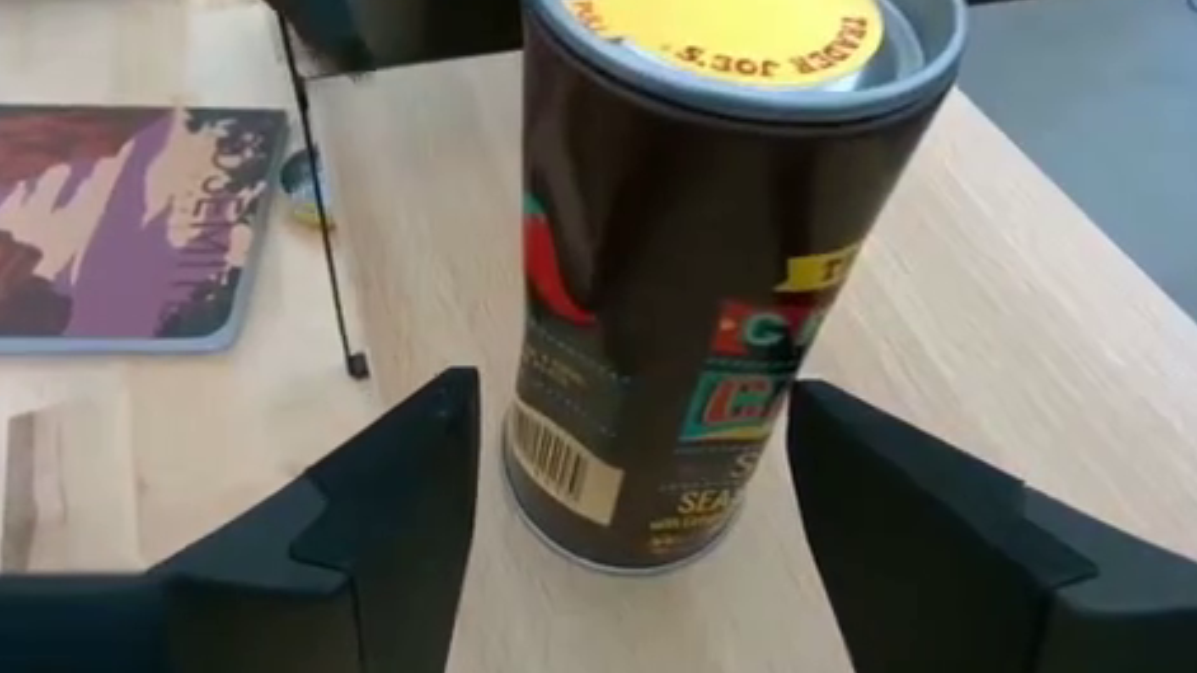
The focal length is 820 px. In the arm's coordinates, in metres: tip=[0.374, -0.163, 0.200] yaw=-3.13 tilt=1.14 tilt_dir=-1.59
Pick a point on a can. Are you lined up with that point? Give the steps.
Can: at (748, 19)
Going straight down, the gripper lands at: (602, 590)
Offset right in the image ≈ 0.008 m
Offset up in the image ≈ 0.024 m
Image right, in the arm's axes = (cos(yaw), sin(yaw)) = (cos(-3.13), sin(-3.13)) = (-1.000, -0.012)
Image up, in the arm's axes = (-sin(yaw), cos(yaw)) = (0.012, -1.000)
Move = offset right × image right + offset up × image up = 0.008 × (-1.000, -0.012) + 0.024 × (0.012, -1.000) = (-0.008, -0.024) m
New position = tip + move = (0.374, -0.163) + (-0.008, -0.024) = (0.366, -0.187) m
Distance to move = √((-0.008)² + (-0.024)²) = 0.025 m
Lined up (within 0.02 m)? 0.025 ≥ 0.02, so no
